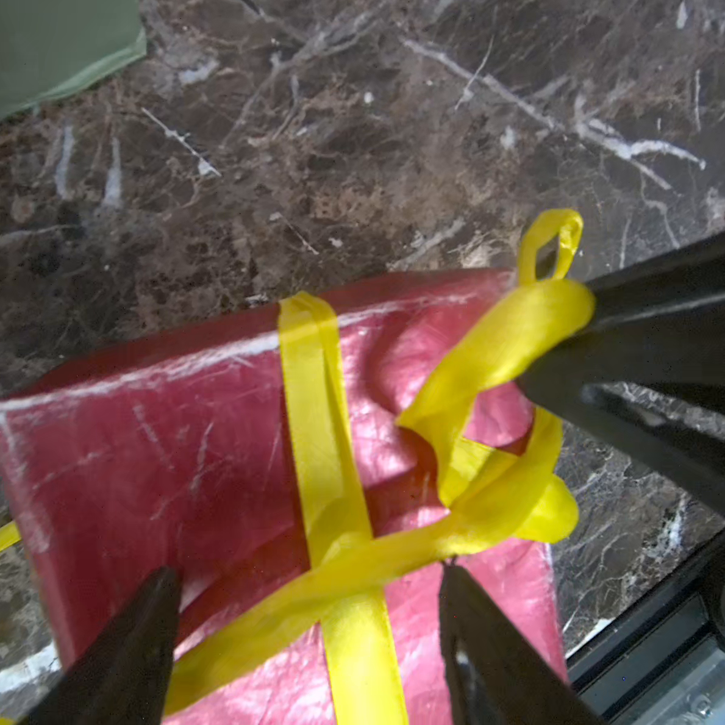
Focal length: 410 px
Question: To place a caption next to the yellow ribbon at (504, 494) inside the gap between the yellow ribbon at (504, 494) and the gripper, should it sit to the right or left of the yellow ribbon at (504, 494)?
Answer: left

Question: Once the photo is flipped top to bottom, which side of the frame holds the yellow ribbon at (504, 494), right or left?
Answer: right

